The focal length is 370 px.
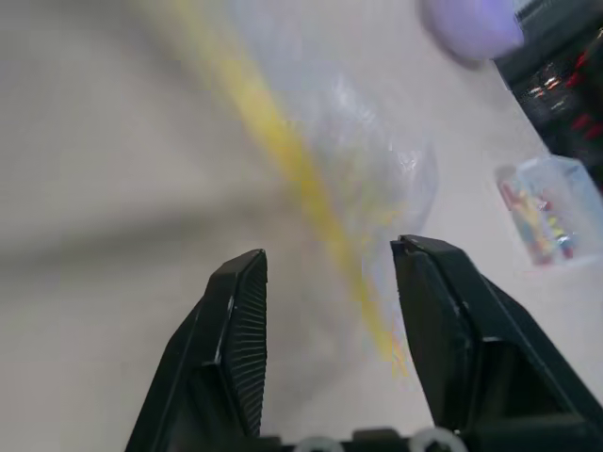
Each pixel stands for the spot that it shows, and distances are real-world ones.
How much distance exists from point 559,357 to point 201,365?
59mm

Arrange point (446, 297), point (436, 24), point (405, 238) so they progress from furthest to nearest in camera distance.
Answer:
point (436, 24)
point (405, 238)
point (446, 297)

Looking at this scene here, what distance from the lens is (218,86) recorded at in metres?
0.189

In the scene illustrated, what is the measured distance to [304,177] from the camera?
20.1cm

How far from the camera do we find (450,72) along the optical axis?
401mm

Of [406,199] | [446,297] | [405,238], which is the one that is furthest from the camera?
[406,199]

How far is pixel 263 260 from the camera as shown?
0.351 ft

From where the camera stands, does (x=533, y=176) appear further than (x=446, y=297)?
Yes

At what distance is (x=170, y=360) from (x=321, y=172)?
0.161m

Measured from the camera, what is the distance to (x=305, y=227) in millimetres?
186

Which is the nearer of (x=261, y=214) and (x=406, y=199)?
(x=261, y=214)

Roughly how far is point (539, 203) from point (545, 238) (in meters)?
0.032

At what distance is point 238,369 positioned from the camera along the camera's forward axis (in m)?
0.068

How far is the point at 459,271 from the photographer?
0.230 feet

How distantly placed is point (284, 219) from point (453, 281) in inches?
4.68

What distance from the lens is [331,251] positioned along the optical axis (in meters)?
0.189

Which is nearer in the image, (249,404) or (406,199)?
(249,404)

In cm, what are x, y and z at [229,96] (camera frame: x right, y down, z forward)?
(-3.5, -6.7, 19.1)

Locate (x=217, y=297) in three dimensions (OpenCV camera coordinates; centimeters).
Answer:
(-1.6, 1.4, 7.3)

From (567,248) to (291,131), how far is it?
0.852 feet

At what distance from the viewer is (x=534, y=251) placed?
0.992ft

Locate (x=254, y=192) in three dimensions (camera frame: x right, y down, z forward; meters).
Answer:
(-0.020, -0.016, 0.177)

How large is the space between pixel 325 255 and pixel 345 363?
5.2 cm
